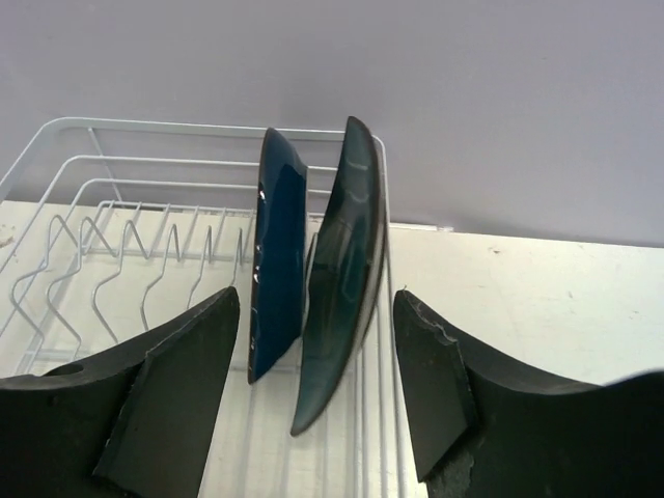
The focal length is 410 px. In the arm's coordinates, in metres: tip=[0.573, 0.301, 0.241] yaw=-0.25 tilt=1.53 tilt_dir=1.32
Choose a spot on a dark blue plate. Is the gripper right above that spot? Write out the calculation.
Dark blue plate: at (277, 285)
Going straight down, the gripper lands at: (317, 388)
Gap right in the picture ≈ -0.027 m
Gap up in the picture ≈ 0.056 m
Picture right, in the arm's axes = (cos(yaw), sin(yaw)) = (cos(-0.25), sin(-0.25)) = (0.969, -0.247)
Picture up, in the arm's axes = (-sin(yaw), cos(yaw)) = (0.247, 0.969)
Move = gap right × picture right + gap up × picture up = -0.027 × (0.969, -0.247) + 0.056 × (0.247, 0.969) = (-0.012, 0.061) m
Target = tip + move = (0.573, 0.301) + (-0.012, 0.061) = (0.561, 0.362) m
Length of the move = √((-0.012)² + 0.061²) = 0.062 m
Lined up (within 0.02 m)? 0.062 ≥ 0.02, so no
